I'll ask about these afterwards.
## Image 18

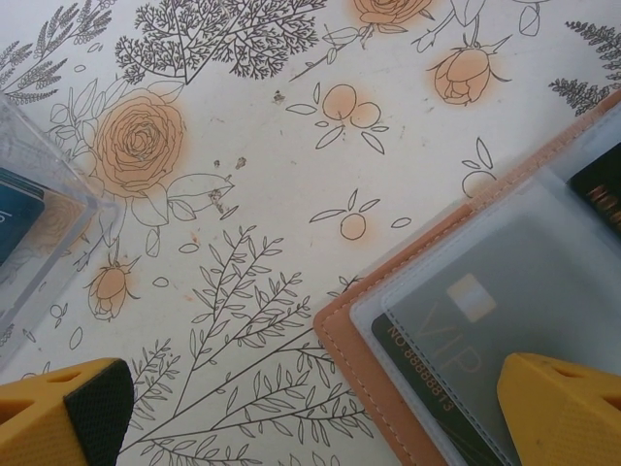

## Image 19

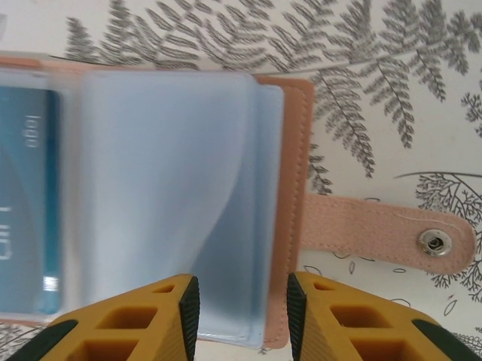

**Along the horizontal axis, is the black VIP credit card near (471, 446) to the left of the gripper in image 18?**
No.

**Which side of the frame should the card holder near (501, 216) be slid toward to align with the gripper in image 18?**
left

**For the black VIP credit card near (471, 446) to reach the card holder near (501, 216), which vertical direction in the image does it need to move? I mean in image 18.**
up

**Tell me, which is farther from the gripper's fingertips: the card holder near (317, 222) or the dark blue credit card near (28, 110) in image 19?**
dark blue credit card

